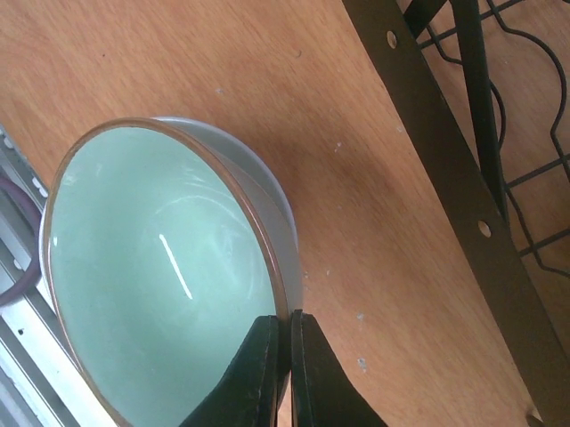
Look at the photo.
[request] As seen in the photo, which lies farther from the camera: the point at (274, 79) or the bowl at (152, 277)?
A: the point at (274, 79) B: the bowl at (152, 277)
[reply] A
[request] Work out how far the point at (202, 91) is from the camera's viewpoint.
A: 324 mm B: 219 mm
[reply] B
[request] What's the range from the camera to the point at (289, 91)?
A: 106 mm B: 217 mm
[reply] B
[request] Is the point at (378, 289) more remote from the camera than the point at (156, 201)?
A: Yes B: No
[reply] A
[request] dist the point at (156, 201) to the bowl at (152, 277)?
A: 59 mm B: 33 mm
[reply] B
